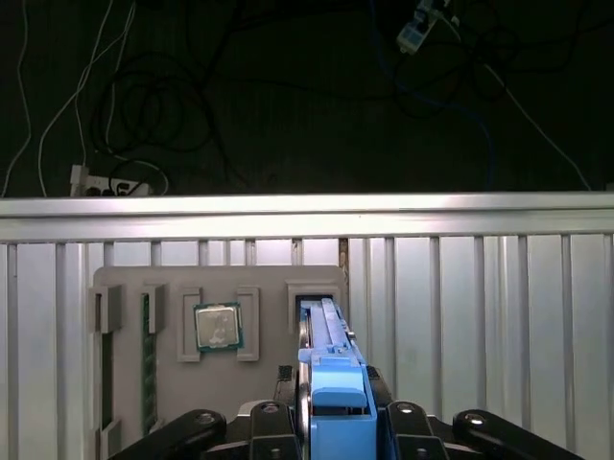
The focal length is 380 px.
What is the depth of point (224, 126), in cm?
115.7
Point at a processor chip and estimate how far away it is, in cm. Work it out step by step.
Location: (218, 320)
Edge pixels: (216, 304), (219, 348)
Size in pixels = sqrt((219 - 216)^2 + (348 - 304)^2) = 44 px
Physical size: about 3.5 cm
Distance from the camera = focal length * physical size / size in pixels = 380 * 3.5 / 44 = 30.2 cm
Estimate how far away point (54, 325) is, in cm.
31.6
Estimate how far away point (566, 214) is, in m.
0.336
